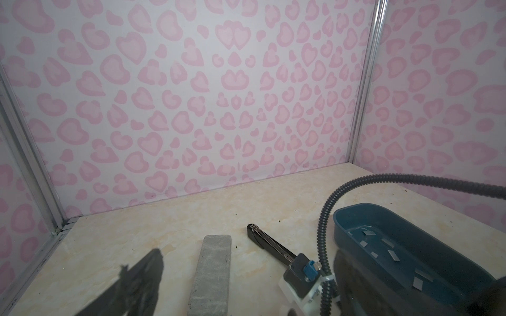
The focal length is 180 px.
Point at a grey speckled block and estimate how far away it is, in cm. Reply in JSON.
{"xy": [208, 303], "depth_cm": 29.4}
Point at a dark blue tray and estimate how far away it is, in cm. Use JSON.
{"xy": [440, 268], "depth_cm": 35.6}
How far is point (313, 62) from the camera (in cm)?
70.4
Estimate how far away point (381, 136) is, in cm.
78.2
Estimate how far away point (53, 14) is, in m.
0.431
